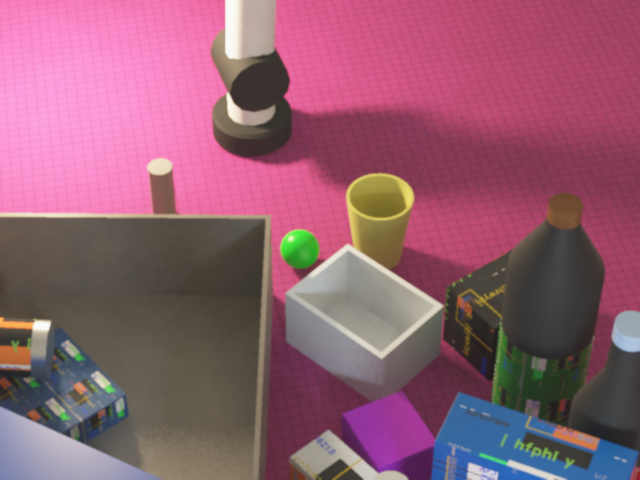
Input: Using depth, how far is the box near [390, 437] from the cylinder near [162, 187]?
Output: 0.42 m
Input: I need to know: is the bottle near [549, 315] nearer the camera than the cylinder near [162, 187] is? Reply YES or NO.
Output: YES
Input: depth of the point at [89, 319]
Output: 1.72 m
